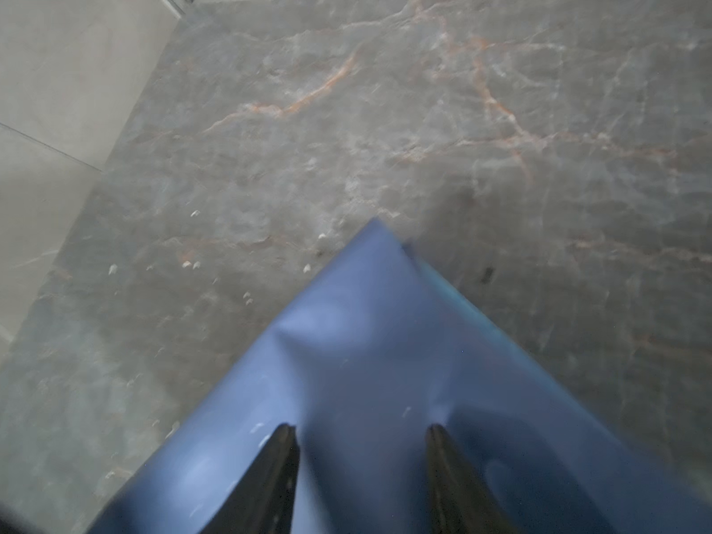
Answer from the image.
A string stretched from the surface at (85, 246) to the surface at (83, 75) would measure 23.8 centimetres.
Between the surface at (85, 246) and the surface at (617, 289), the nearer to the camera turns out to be the surface at (617, 289).
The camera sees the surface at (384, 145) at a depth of 20.9 centimetres.
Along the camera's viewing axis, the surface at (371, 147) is 21.4 centimetres out.
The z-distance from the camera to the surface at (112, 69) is 45.1 centimetres.
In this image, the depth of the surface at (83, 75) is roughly 43.1 centimetres.
